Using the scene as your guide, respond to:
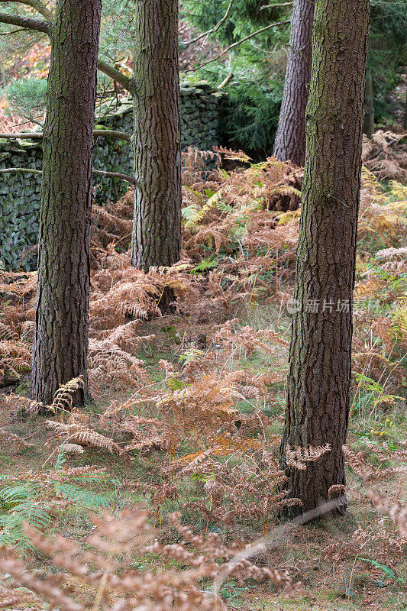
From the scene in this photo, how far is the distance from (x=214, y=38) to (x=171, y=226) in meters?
11.3

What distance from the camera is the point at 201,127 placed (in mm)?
20797

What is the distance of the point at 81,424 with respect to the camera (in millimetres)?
7887

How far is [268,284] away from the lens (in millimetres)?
14281

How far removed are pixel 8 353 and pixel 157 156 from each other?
135 inches

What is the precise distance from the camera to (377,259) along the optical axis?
12.3 meters

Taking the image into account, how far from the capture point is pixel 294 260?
48.0 ft

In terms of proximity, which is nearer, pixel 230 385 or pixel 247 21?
pixel 230 385

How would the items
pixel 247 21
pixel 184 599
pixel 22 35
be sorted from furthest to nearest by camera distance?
pixel 247 21 > pixel 22 35 > pixel 184 599

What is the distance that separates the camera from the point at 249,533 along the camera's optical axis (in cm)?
612

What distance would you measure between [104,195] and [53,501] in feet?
37.1

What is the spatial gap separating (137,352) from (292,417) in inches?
190

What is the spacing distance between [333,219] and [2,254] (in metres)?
7.61

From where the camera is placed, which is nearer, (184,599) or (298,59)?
(184,599)

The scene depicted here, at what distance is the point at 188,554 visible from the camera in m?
3.41

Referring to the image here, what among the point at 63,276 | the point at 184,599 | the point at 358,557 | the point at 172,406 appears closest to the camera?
the point at 184,599

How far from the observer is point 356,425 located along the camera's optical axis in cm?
860

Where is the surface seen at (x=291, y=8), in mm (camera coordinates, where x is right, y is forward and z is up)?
(1644, 20437, 5552)

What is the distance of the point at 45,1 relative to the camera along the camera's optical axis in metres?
16.8

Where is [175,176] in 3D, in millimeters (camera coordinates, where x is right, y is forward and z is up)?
(-326, 12594, 1493)

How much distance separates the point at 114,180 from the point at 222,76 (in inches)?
280

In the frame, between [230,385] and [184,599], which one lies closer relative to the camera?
[184,599]

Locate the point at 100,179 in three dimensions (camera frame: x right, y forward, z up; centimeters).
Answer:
(-153, 1619, 187)
